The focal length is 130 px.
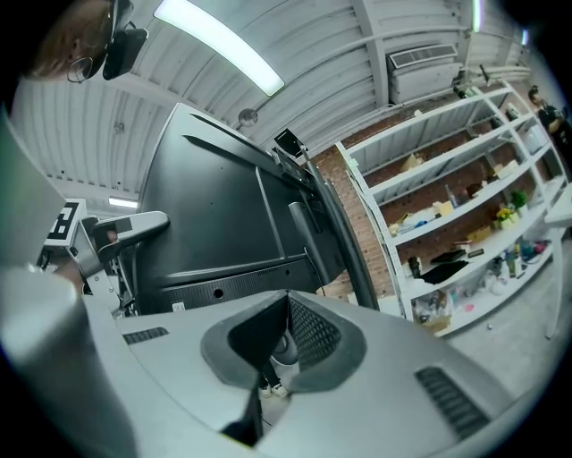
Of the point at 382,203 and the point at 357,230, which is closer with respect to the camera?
the point at 382,203

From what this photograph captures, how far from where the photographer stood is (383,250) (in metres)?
1.319

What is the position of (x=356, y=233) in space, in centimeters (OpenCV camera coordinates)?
(86.7, 9.1, 158.2)

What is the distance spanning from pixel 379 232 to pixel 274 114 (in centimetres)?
198.8

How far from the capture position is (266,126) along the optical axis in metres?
1.659

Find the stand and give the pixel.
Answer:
[313,235]

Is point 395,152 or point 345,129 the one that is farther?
point 345,129

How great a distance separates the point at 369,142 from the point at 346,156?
248mm

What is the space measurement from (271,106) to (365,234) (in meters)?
2.008

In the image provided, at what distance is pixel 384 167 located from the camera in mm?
1403

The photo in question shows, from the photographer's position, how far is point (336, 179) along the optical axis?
177.5cm

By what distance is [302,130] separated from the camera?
1.856 metres

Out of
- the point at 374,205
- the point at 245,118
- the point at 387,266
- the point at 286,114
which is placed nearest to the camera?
the point at 374,205

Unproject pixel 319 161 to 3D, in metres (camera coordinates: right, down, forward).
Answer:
(0.504, -1.011, 1.942)

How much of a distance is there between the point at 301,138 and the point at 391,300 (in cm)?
262.0

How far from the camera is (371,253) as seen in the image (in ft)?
4.777

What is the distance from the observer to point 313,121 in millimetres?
1723

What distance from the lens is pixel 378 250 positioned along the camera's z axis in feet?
4.627
